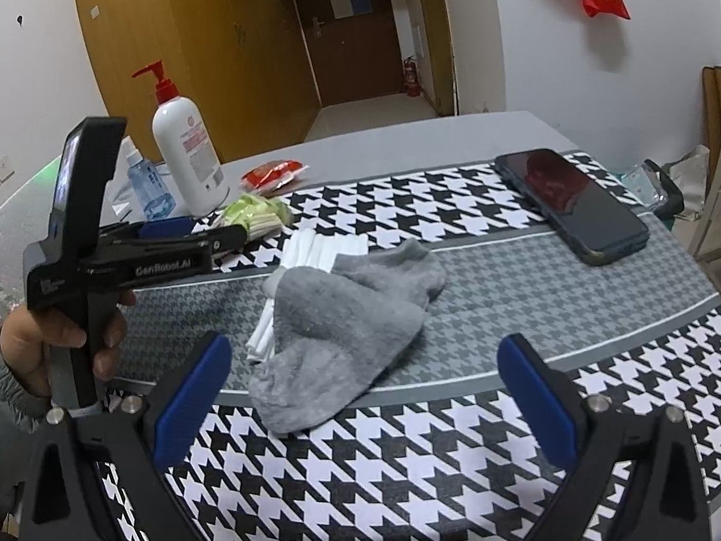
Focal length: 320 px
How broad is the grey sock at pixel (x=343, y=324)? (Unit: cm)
About 7.4 centimeters.

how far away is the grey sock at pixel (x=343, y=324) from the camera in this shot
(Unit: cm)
Its depth is about 16.1 centimeters.

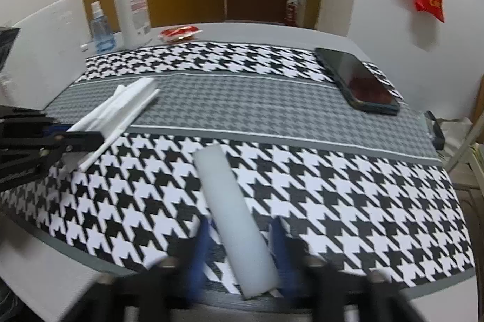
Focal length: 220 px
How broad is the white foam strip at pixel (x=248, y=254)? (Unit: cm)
About 2.2 centimeters.

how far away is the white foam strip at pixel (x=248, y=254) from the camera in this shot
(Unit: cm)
Its depth is about 11.3 centimeters.

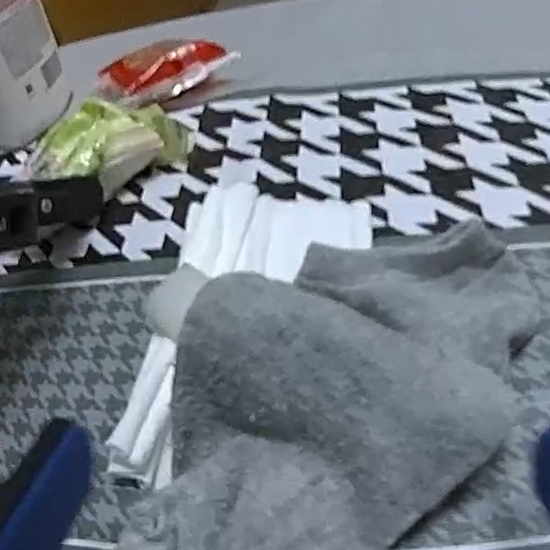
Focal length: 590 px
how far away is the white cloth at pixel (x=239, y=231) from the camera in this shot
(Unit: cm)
Its depth is about 20.7 centimeters.

